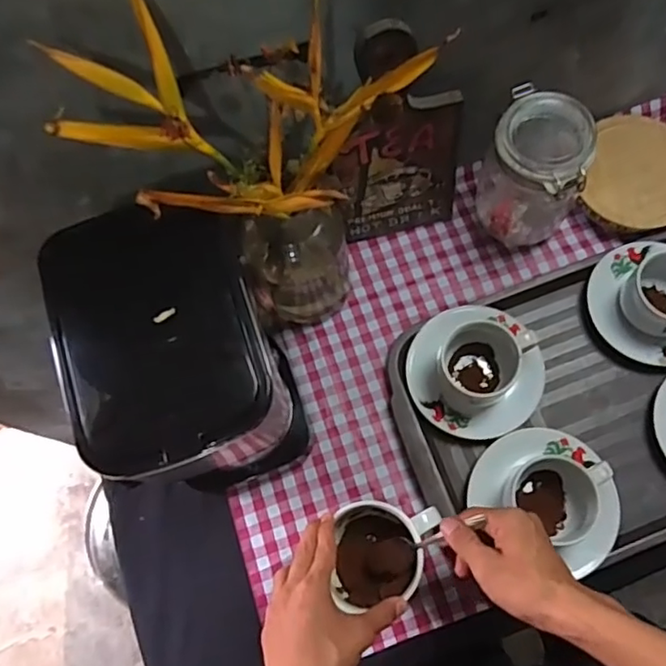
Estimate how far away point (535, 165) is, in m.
0.587
